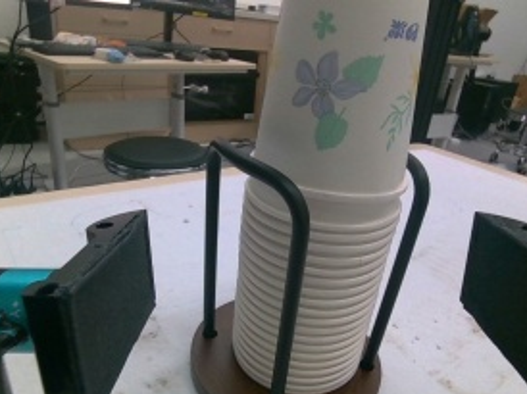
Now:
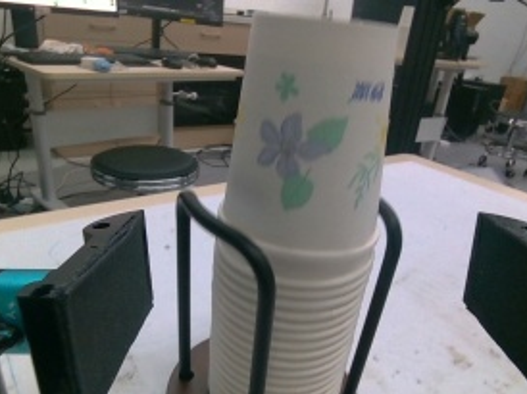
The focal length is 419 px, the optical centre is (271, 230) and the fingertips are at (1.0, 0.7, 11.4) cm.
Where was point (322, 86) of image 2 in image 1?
[358, 23]
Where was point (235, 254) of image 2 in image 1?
[269, 194]
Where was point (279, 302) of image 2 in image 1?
[311, 245]
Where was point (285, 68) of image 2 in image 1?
[322, 7]
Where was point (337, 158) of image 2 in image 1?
[372, 97]
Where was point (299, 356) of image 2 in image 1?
[327, 304]
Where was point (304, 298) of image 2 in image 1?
[335, 242]
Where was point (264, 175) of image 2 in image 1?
[299, 116]
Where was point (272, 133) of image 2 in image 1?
[308, 73]
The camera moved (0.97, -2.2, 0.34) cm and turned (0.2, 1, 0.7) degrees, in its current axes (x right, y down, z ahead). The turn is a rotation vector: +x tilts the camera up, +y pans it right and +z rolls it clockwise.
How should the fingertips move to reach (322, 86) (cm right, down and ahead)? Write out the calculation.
In image 1: (358, 23)
Lens distortion: small
With the camera's turn undone = (358, 23) rotated by (-0.2, -1, -0.7) degrees = (348, 25)
Parallax in y = 25 - 86 = -61 px
Pixels from centre = 25 - 230 = -205 px
Depth = (focal length × move down - pixels from centre × move ahead) / parallax = (419 × (-2.2) - (-205) × 0.34) / (-61) = (-921.8 - (-69.7)) / (-61) = -852.1 / (-61) = 14.0 cm
Right of the camera = (x - centre x) × depth / focal length = (322 - 271) × 14.0 / 419 = 1.7 cm
Down from the camera = (y - centre y) × depth / focal length = (86 - 230) × 14.0 / 419 = -4.8 cm
Offset = (right, down, depth) - fingertips = (1.7, -4.8, 14.0) - (1.0, 0.7, 11.4) = (0.7, -5.5, 2.6) cm
Between the fingers? no
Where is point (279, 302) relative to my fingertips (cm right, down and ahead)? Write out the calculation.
In image 1: (311, 245)
Lens distortion: small
With the camera's turn undone = (311, 245) rotated by (-0.2, -1, -0.7) degrees = (304, 246)
Parallax in y = 246 - 302 = -56 px
Pixels from centre = 246 - 230 = 16 px
Depth = (focal length × move down - pixels from centre × move ahead) / parallax = (419 × (-2.2) - 16 × 0.34) / (-56) = (-921.8 - 5.44) / (-56) = -927.24 / (-56) = 16.6 cm
Right of the camera = (x - centre x) × depth / focal length = (279 - 271) × 16.6 / 419 = 0.3 cm
Down from the camera = (y - centre y) × depth / focal length = (302 - 230) × 16.6 / 419 = 2.9 cm
Offset = (right, down, depth) - fingertips = (0.3, 2.9, 16.6) - (1.0, 0.7, 11.4) = (-0.7, 2.2, 5.2) cm
Between the fingers? no
